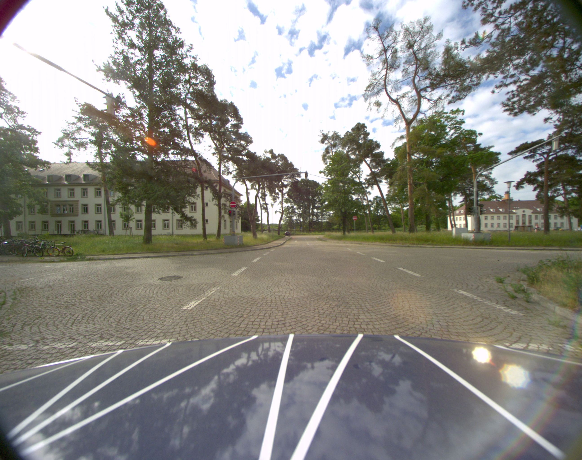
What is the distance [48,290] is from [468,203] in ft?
243

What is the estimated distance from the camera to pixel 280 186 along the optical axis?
27.4 m

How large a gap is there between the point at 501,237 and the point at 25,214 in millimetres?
81401

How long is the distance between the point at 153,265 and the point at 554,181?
37.6 metres

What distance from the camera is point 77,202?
143ft

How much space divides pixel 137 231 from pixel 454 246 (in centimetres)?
5357

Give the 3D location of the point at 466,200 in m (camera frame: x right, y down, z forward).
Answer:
(48.73, -8.77, 57.05)

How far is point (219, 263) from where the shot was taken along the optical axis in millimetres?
10407

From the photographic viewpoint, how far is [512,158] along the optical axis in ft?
50.0

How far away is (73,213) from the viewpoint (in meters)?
43.8

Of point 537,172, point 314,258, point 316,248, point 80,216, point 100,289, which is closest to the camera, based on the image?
point 100,289

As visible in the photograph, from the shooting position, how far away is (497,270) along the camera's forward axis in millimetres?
8013

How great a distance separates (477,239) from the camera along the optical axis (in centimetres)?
1782

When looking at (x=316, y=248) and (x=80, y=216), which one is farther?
(x=80, y=216)

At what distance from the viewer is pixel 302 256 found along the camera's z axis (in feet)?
41.2

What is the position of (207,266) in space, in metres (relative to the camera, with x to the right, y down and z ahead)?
(-3.97, 1.60, 9.57)

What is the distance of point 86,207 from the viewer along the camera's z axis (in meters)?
45.3

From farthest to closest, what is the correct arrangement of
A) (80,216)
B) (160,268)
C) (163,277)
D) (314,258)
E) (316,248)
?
1. (80,216)
2. (316,248)
3. (314,258)
4. (160,268)
5. (163,277)

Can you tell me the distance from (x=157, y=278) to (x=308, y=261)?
21.1 feet

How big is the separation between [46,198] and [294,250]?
5347 cm

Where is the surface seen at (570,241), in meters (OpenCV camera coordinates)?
(21.98, 0.70, 16.13)

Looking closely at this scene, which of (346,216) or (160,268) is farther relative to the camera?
(346,216)

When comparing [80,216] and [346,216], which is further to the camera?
[80,216]
